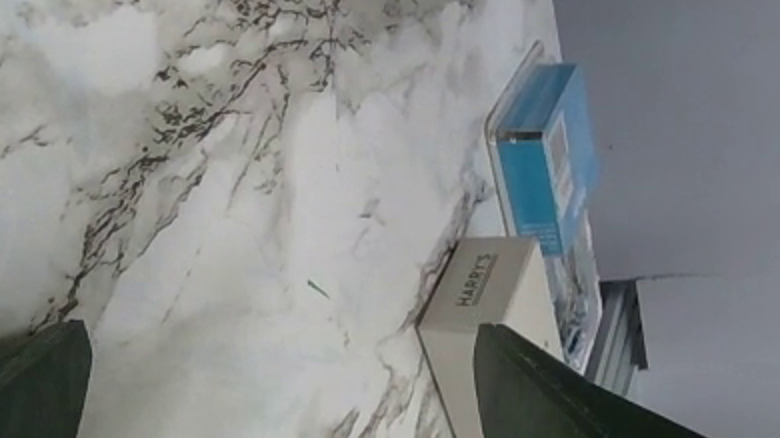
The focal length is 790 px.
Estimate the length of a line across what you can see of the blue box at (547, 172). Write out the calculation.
Real span ≈ 10.5 cm
Edges: (528, 59), (561, 254)
Span in the image = √((561 − 528)² + (254 − 59)²) = 198 px
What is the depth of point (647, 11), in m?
0.479
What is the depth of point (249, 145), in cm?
20.8
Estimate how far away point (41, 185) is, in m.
0.152
